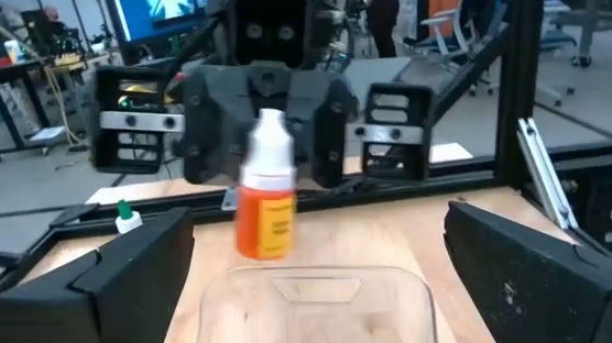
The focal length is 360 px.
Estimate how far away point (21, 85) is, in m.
3.70
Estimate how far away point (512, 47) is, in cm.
44.9
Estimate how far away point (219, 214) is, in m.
0.54
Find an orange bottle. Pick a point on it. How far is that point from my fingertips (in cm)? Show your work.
Where the fingertips would meet: at (316, 213), depth ≈ 11.0 cm
Orange bottle: at (266, 185), depth ≈ 10.7 cm
Forward = object depth − fingertip depth = 10.7 − 11.0 = -0.3 cm
Right of the fingertips ≈ -1.5 cm
Down from the fingertips ≈ -0.9 cm
Total distance = √(forward² + right² + down²) = √((-0.3)² + (-1.5)² + (-0.9)²) = 1.8 cm
